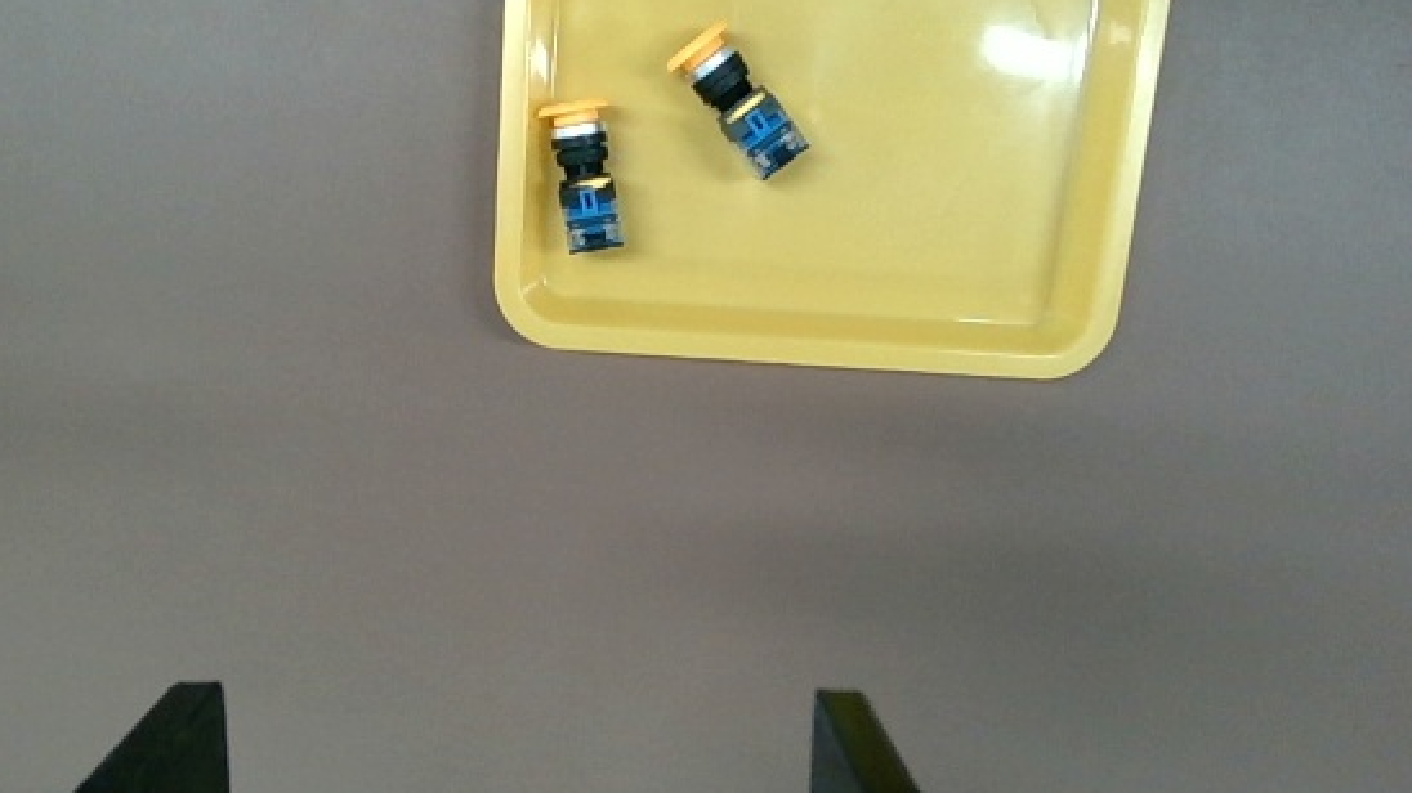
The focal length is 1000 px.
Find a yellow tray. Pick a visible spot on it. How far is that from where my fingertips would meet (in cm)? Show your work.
Where the fingertips would meet: at (528, 711), depth: about 16.4 cm
Yellow tray: at (944, 3), depth: about 52.5 cm
Ahead = object depth - fingertip depth = 52.5 - 16.4 = 36.1 cm
Right of the fingertips: about 19.6 cm
Down from the fingertips: about -24.3 cm
Total distance = sqrt(ahead^2 + right^2 + down^2) = sqrt(36.1^2 + 19.6^2 + (-24.3)^2) = 47.7 cm
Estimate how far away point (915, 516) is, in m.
0.58
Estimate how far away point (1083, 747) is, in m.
0.60
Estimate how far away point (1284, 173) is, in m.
0.53
